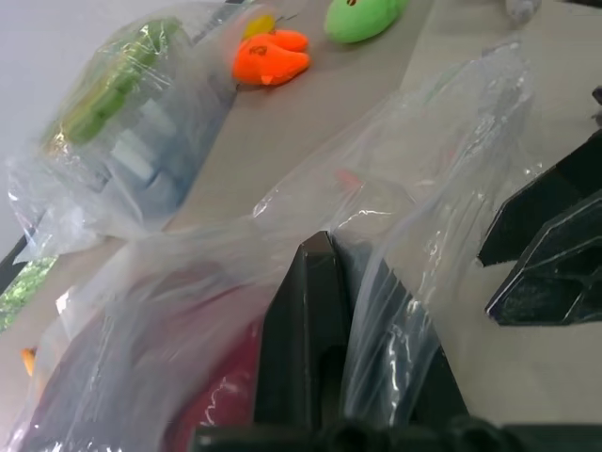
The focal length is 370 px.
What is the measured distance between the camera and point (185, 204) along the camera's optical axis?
0.385m

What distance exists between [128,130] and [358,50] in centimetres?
24.9

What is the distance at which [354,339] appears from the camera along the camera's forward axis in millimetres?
63

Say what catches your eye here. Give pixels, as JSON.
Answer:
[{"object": "clear plastic bag", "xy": [414, 188]}]

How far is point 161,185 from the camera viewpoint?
0.372 meters

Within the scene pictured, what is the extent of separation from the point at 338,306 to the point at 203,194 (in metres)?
0.334

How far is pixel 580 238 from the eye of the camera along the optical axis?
7.6 cm

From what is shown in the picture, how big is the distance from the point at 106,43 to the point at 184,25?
3.26 inches

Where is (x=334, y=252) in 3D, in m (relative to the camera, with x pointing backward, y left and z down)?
(-0.081, -0.007, 0.006)

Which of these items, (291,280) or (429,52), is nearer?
(291,280)

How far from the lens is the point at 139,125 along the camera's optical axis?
350 mm

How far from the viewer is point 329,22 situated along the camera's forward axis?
0.401m

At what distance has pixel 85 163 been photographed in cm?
31.6

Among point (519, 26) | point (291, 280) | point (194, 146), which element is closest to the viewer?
point (291, 280)

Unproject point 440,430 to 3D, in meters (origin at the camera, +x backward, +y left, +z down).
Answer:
(-0.050, -0.019, 0.028)

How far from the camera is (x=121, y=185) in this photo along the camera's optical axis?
33.9cm

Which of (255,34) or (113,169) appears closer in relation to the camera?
(113,169)

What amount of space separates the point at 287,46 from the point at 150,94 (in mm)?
172
